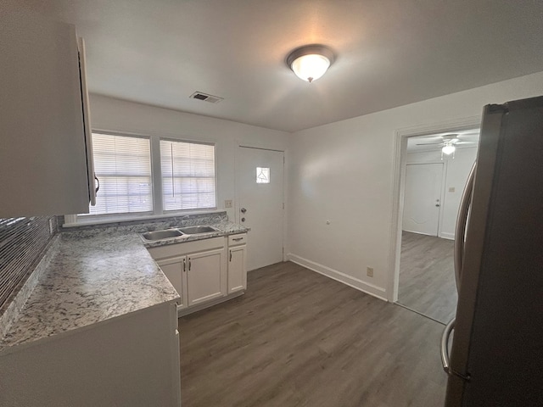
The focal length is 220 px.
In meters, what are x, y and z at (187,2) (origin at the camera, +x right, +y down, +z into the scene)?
(-0.43, -1.02, 1.10)

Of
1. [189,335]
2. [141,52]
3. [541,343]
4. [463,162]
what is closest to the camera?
[541,343]

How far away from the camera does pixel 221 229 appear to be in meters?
2.83

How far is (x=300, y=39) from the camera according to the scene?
137 cm

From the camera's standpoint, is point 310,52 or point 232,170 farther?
point 232,170

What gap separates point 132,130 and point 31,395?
246 centimetres

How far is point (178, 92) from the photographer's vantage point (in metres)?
2.25

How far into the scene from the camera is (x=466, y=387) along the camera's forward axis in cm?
80

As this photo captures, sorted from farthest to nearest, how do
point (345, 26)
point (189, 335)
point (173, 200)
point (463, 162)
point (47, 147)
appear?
point (463, 162), point (173, 200), point (189, 335), point (345, 26), point (47, 147)

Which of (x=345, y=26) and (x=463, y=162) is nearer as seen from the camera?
(x=345, y=26)

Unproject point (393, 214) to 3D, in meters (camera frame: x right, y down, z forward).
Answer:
(1.54, 0.15, 2.75)

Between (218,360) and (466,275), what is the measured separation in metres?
1.92

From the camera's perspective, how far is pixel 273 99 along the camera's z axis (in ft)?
7.87

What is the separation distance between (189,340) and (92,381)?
46.7 inches

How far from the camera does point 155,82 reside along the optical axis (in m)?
2.02

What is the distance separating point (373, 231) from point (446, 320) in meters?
1.21

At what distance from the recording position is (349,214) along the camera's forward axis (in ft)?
10.6

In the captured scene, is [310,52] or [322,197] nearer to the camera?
[310,52]

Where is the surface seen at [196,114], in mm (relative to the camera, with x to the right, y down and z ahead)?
(-1041, -1230, 3008)

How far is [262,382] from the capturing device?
1.66 meters

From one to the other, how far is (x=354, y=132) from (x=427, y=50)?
161 centimetres

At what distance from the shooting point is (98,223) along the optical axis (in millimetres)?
2426

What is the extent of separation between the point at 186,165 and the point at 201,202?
560 mm
